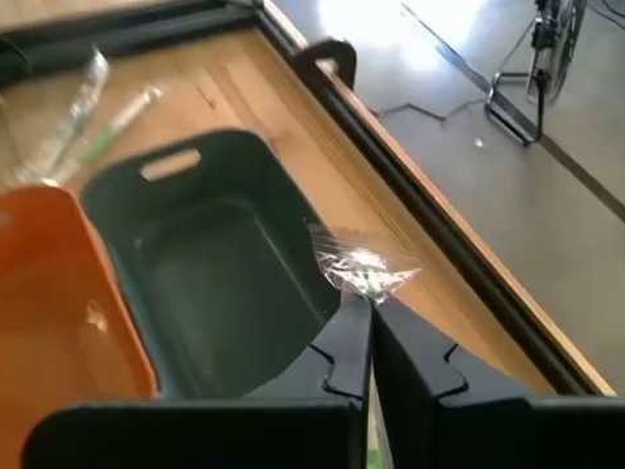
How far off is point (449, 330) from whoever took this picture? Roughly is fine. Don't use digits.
one foot

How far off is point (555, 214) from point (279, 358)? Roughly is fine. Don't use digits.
five feet

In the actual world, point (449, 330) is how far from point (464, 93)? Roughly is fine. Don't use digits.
six feet

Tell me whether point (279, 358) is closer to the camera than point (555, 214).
yes

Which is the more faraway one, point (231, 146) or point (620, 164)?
point (620, 164)

